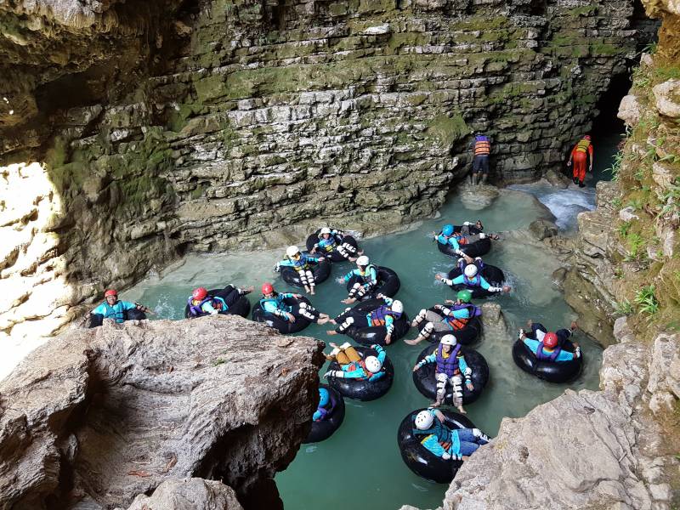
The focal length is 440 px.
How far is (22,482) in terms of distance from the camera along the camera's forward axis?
2.63m

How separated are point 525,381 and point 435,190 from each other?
704cm

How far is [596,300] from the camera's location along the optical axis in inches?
320

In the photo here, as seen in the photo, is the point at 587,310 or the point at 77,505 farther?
the point at 587,310

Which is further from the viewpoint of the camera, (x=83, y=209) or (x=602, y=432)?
(x=83, y=209)

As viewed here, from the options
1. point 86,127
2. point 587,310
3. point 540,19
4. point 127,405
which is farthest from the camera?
point 540,19

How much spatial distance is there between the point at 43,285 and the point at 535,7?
629 inches

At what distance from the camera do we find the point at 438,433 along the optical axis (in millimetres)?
6492

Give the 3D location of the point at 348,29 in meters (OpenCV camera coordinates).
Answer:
(0.25, -6.37, 12.35)

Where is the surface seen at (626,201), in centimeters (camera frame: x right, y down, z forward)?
(435, -81, 663)

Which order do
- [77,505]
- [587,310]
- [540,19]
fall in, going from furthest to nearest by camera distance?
[540,19]
[587,310]
[77,505]

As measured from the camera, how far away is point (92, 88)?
10523 millimetres

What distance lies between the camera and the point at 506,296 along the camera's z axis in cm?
996

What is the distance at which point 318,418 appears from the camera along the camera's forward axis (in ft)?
23.4

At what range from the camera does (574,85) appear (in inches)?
567

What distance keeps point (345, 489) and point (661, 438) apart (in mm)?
4493

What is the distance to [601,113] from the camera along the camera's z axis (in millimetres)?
19406

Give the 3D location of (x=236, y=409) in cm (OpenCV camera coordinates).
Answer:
(-78, 116, 329)

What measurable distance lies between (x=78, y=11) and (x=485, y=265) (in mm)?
9685

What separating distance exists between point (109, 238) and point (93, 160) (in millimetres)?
1956

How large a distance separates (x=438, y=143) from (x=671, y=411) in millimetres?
10503

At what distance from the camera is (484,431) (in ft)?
23.6

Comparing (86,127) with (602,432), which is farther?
(86,127)
